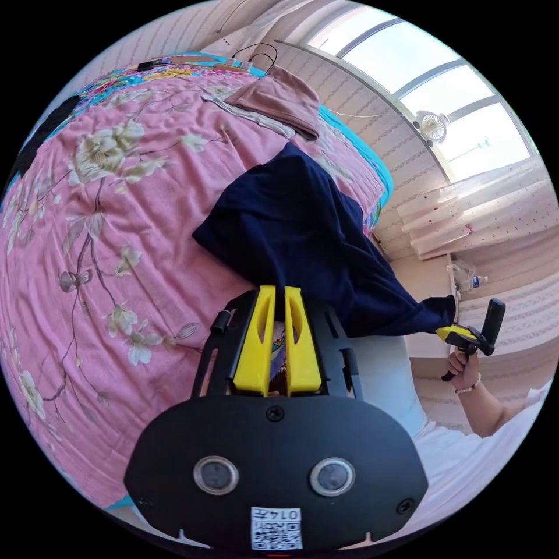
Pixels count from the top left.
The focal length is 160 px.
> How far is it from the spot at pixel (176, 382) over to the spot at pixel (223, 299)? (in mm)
96 mm.
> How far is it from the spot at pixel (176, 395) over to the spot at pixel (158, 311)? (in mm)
84 mm.
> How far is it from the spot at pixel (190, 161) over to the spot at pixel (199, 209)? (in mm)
82 mm.
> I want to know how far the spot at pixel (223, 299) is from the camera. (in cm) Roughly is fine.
16 cm.
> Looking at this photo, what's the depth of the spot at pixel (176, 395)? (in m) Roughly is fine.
0.12 m.
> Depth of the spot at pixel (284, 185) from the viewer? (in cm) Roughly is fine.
19 cm.
